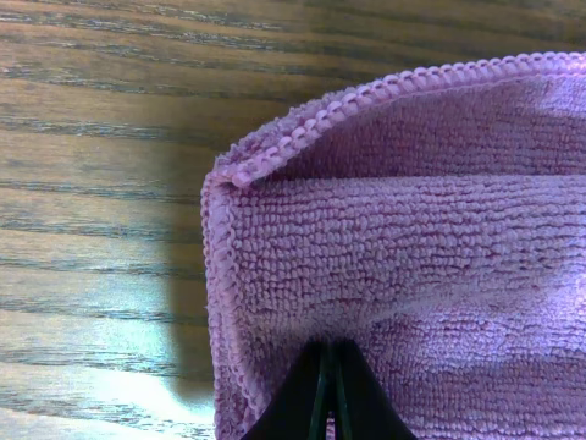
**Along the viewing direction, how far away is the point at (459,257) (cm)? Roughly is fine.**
The point at (459,257) sits about 8 cm away.

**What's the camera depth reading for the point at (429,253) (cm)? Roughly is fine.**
About 8 cm from the camera.

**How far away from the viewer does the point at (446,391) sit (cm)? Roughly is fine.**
Estimated at 9 cm.

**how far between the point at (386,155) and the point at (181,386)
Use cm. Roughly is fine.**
It comes to 7 cm.

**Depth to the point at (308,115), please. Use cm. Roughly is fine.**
Roughly 8 cm.

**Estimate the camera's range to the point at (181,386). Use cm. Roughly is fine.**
The camera is 10 cm from the point at (181,386).

